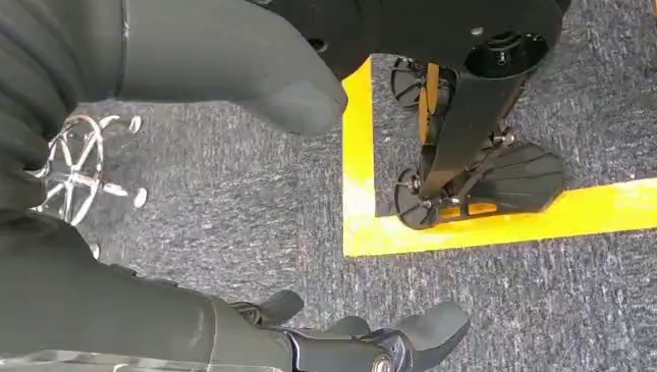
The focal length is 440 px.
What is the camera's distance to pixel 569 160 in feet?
1.969

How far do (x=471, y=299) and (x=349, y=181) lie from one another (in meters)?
0.295

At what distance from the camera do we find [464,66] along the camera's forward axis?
294 mm

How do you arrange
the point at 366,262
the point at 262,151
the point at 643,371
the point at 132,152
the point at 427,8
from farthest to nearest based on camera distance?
the point at 132,152 > the point at 262,151 > the point at 366,262 > the point at 643,371 > the point at 427,8

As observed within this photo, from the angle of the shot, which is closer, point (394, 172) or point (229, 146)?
point (394, 172)

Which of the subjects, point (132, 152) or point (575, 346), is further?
point (132, 152)

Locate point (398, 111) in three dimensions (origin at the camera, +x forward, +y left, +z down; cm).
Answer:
(77.6, -12.4, -13.0)

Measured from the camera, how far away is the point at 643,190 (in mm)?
543

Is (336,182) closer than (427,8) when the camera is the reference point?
No

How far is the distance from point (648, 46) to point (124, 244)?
1.147 m

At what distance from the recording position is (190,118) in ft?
3.608

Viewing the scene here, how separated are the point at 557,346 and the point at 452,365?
14.7 centimetres

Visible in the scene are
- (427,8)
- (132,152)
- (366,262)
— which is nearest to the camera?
(427,8)

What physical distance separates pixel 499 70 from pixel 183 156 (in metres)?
0.903

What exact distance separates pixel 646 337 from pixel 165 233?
3.102 feet

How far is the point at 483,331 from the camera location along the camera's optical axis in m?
0.610

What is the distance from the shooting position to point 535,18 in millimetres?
247

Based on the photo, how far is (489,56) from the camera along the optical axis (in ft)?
0.980

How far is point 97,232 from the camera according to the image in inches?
47.72

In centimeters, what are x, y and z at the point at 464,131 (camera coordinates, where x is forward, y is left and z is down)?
(40.1, -12.6, -4.9)

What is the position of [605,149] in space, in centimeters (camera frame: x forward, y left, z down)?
(57.8, -37.6, -5.0)

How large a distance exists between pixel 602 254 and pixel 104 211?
1.170 metres

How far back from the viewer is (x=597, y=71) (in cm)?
60.7
